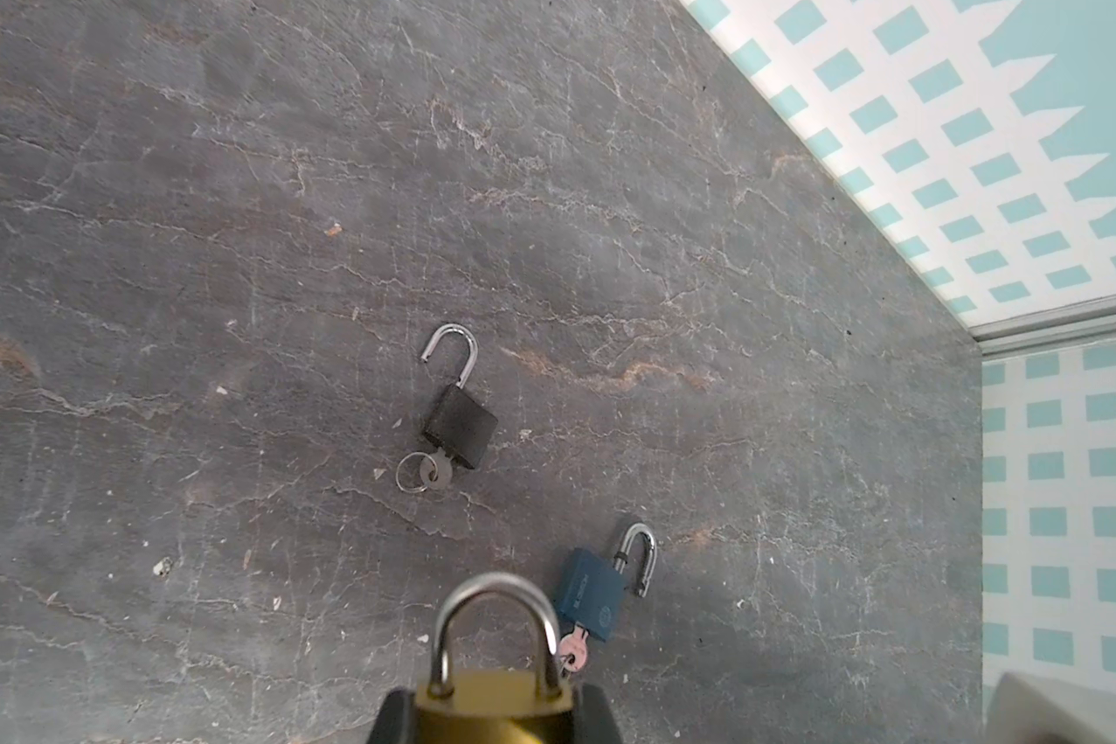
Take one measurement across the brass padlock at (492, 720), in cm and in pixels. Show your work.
Real span ≈ 2.1 cm
Edges: (419, 720), (570, 720)
Span in pixels = 570 - 419 = 151 px
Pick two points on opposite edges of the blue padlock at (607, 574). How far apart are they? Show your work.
Real span ≈ 6.7 cm
Edges: (581, 625), (633, 524)
Span in pixels = √((633 - 581)² + (625 - 524)²) = 114 px
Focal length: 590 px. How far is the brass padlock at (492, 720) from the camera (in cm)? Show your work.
Distance = focal length × real span / span in pixels = 590 × 2.1 / 151 = 8.2 cm
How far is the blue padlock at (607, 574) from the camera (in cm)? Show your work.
Distance = focal length × real span / span in pixels = 590 × 6.7 / 114 = 34.7 cm
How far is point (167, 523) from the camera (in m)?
0.23
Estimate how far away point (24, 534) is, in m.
0.21
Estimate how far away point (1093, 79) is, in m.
0.47
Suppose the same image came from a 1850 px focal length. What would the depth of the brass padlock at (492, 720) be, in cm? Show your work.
Distance = focal length × real span / span in pixels = 1850 × 2.1 / 151 = 25.7 cm
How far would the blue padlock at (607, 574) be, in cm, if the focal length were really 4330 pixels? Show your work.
Distance = focal length × real span / span in pixels = 4330 × 6.7 / 114 = 254.5 cm
